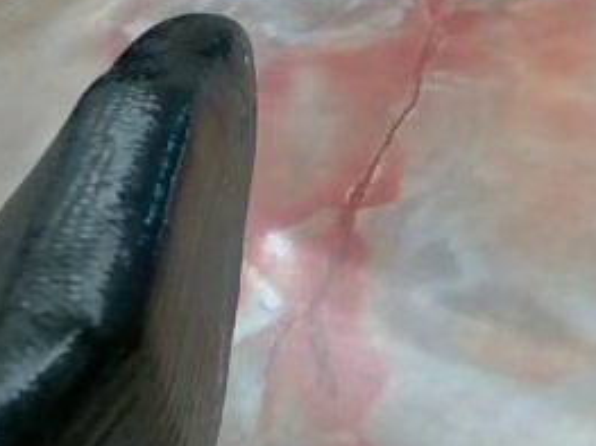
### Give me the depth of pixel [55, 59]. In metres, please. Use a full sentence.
Measured from the camera, pixel [55, 59] is 0.376 metres away.

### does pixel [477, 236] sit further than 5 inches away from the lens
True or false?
true

